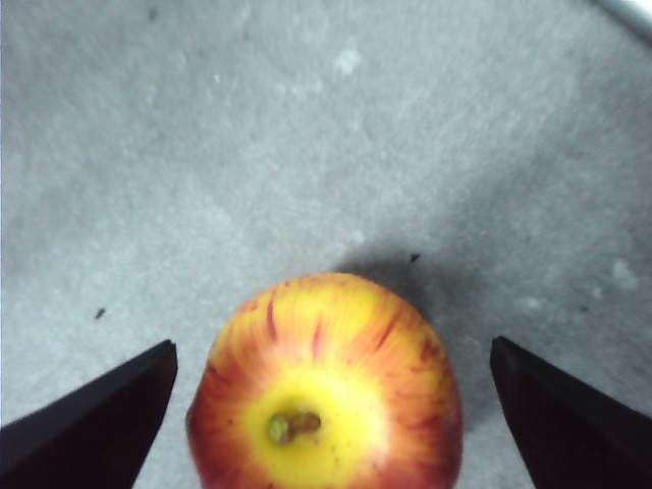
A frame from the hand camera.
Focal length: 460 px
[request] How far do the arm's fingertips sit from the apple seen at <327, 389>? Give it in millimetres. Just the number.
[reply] 23
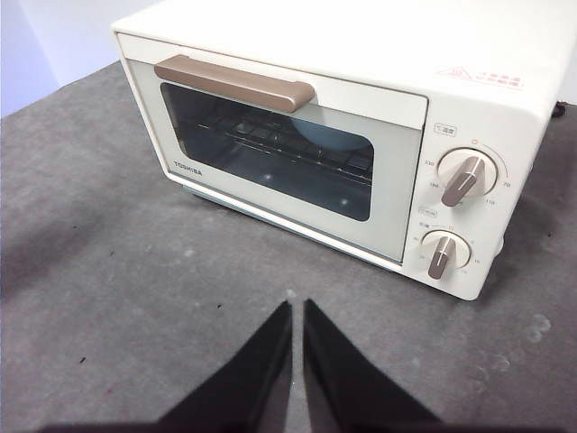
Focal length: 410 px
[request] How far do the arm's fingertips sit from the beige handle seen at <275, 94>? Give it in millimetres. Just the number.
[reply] 191
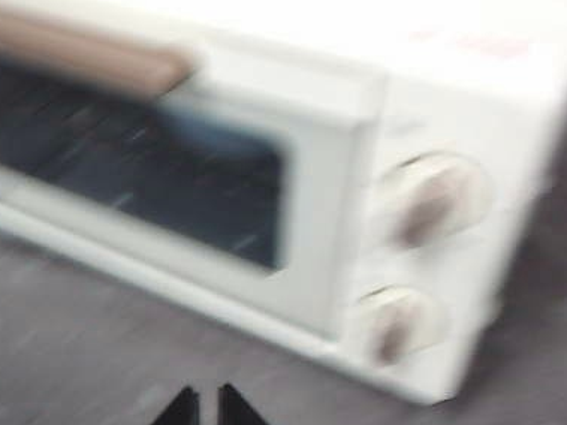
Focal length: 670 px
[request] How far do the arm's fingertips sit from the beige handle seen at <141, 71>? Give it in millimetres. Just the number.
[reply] 191
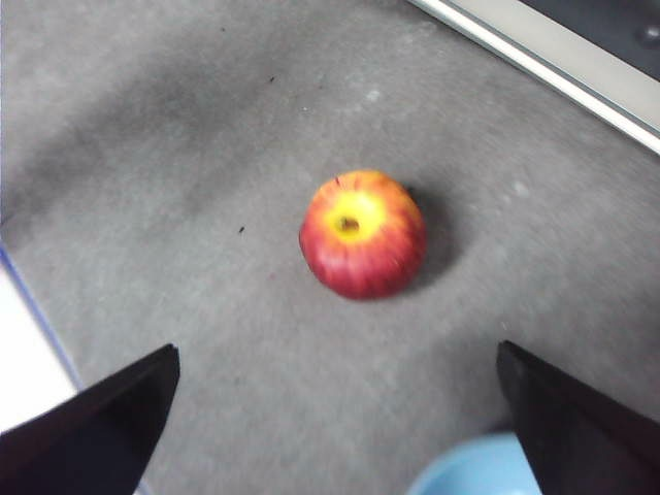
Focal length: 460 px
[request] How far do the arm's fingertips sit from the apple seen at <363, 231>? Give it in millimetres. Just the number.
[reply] 128
